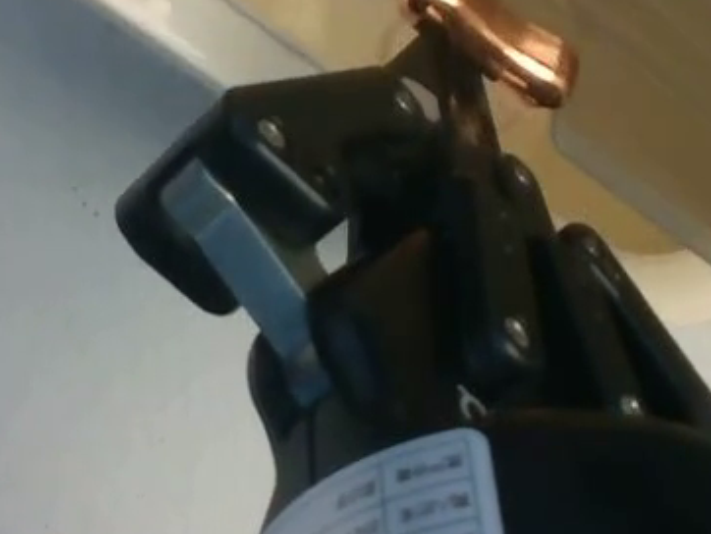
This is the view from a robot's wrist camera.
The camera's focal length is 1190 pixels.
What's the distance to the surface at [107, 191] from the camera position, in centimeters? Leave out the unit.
44
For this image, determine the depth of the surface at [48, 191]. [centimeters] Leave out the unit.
43
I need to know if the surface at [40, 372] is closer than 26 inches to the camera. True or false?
true
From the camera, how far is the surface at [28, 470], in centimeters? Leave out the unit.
45
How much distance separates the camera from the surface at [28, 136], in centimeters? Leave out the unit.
42
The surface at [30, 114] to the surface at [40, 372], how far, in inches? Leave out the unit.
4
